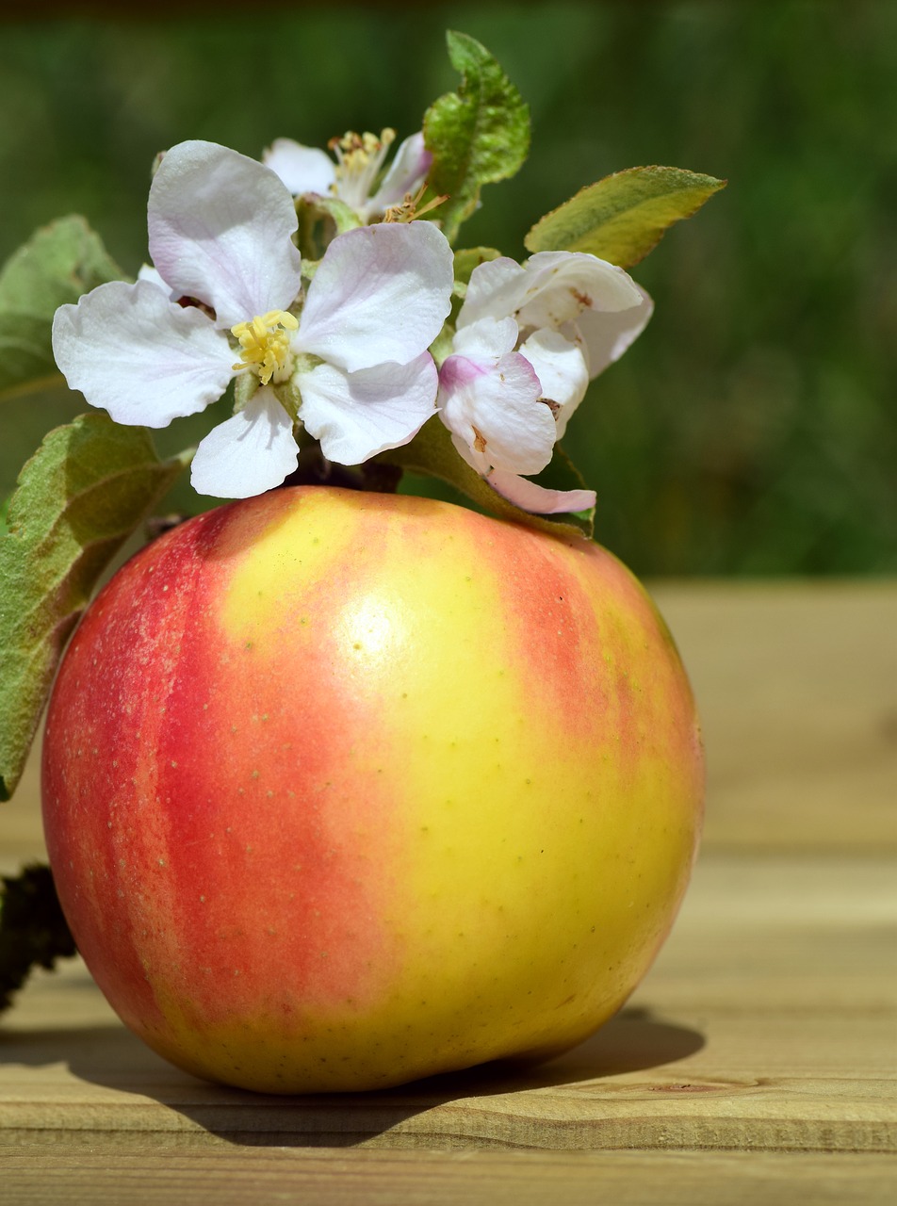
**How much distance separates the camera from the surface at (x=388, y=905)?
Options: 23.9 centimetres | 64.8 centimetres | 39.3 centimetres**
23.9 centimetres

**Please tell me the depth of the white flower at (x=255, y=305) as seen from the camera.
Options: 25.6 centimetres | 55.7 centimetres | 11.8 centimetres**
25.6 centimetres

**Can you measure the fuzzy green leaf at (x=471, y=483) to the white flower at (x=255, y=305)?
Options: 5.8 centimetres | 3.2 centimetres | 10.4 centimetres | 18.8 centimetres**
3.2 centimetres

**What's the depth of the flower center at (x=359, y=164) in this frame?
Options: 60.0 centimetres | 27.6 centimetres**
27.6 centimetres

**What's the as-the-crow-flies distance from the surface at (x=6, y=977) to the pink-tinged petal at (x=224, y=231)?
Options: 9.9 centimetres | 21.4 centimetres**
9.9 centimetres

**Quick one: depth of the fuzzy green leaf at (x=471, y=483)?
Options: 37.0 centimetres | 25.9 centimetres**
25.9 centimetres

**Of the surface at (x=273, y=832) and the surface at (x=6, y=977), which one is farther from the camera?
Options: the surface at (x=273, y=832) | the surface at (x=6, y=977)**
the surface at (x=6, y=977)

